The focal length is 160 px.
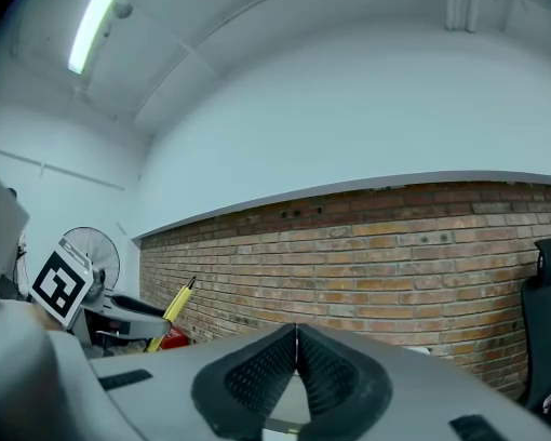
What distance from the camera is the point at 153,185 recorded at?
5.118 feet

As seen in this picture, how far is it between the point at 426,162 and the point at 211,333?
1464mm

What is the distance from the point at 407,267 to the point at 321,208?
0.45 metres

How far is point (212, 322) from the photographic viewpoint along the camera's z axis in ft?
3.12

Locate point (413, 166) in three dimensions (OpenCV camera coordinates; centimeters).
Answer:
(46.6, -20.0, 43.7)

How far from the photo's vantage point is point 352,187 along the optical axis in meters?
0.60

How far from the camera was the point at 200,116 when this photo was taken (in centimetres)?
129.5

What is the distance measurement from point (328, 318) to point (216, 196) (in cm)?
85.1

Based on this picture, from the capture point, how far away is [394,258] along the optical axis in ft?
1.70

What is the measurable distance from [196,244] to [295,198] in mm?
873

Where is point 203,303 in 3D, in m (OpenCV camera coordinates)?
(-0.516, 0.560, 1.028)

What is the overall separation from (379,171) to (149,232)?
1968mm

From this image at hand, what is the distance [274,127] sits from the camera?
79.1 cm

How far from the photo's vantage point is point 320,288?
0.65 metres

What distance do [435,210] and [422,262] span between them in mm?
218

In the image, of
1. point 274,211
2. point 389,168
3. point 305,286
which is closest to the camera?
point 389,168

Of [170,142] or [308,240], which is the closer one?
[308,240]

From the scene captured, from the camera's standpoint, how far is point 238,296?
877mm

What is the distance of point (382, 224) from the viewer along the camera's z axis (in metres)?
0.57

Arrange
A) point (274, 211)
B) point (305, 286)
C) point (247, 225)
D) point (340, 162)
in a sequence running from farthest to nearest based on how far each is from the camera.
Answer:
point (247, 225) > point (274, 211) > point (305, 286) > point (340, 162)

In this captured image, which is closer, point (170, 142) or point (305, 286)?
point (305, 286)

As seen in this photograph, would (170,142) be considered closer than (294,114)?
No

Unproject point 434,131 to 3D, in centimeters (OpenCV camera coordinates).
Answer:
(57.2, -35.7, 40.3)
